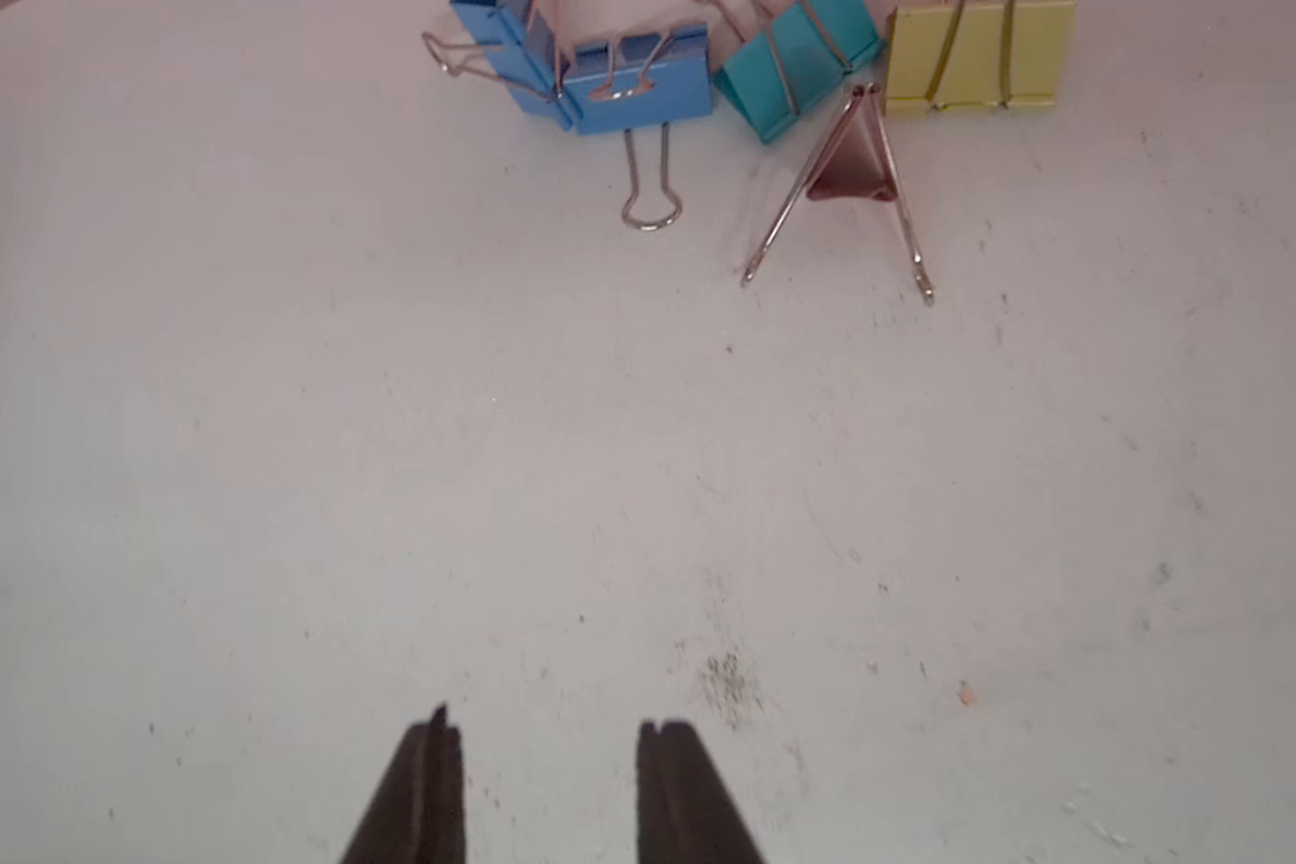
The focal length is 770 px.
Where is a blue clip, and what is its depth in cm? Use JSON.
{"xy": [636, 83], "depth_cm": 27.7}
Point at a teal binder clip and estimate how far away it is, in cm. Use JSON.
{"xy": [820, 45], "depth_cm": 27.1}
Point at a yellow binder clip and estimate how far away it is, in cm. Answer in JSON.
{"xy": [981, 54], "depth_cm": 25.2}
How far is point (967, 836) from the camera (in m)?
0.229
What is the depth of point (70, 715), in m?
0.320
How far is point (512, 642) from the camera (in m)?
0.276
